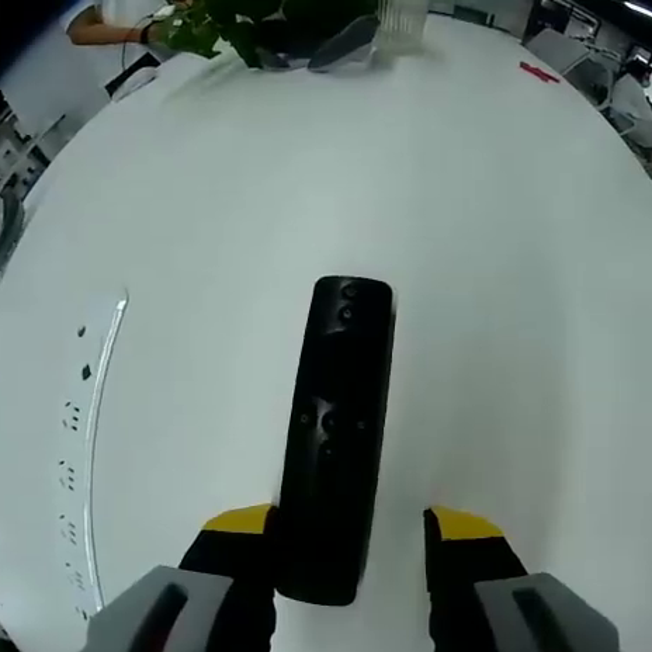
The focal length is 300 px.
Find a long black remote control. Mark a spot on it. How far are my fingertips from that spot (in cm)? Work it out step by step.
Where the fingertips would meet: at (349, 475), depth ≈ 12.4 cm
Long black remote control: at (330, 471), depth ≈ 10.9 cm
Forward = object depth − fingertip depth = 10.9 − 12.4 = -1.5 cm
Right of the fingertips ≈ -0.7 cm
Down from the fingertips ≈ -0.8 cm
Straight-line distance = √(forward² + right² + down²) = √((-1.5)² + (-0.7)² + (-0.8)²) = 1.8 cm
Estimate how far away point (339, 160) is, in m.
0.18
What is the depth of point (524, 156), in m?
0.20
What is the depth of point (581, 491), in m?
0.12
